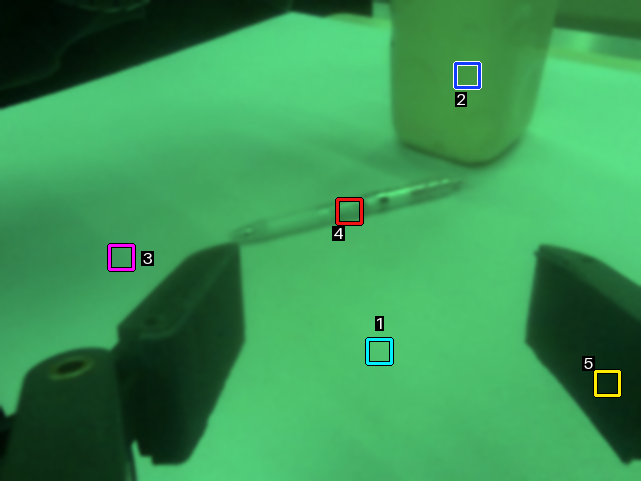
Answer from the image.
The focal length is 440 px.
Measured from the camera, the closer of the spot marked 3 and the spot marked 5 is the spot marked 5.
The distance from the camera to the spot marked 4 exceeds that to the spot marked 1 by 6.6 centimetres.
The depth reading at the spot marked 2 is 24.7 centimetres.
